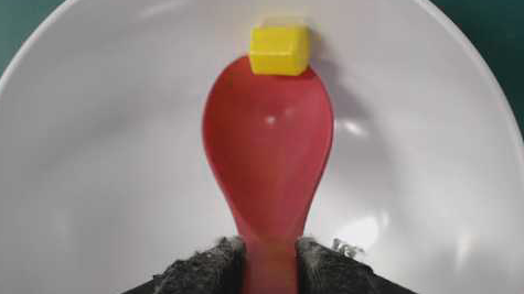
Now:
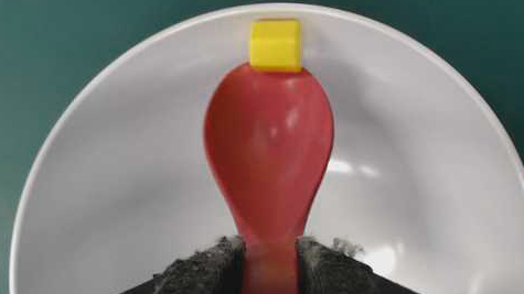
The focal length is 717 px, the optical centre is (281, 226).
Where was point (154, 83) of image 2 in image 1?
[109, 25]
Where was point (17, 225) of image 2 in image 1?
out of view
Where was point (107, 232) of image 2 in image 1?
[70, 187]
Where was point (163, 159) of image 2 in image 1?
[126, 103]
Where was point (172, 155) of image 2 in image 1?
[135, 99]
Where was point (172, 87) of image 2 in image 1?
[130, 28]
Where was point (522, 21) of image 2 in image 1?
out of view
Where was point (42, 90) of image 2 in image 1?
out of view
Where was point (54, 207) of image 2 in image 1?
[9, 169]
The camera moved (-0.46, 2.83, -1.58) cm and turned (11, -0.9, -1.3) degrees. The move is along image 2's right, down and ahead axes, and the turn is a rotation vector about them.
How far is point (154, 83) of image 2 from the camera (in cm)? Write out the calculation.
Same point in image 1: (109, 25)
Lens distortion: small
Corrected for the turn = (109, 25) rotated by (-11, 0.9, 1.3) degrees = (129, 164)
Shift in y = 164 - 83 = 81 px
Pixels from centre = 164 - 226 = -62 px
Depth = (focal length × move down - pixels from centre × move ahead) / shift = (717 × 2.83 - (-62) × (-1.58)) / 81 = (2029.11 - 97.96) / 81 = 1931.15 / 81 = 23.8 cm
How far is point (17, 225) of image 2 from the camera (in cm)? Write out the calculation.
Same point in image 1: out of view, so can't triangulate
Depth by eye ≈ 21.8 cm
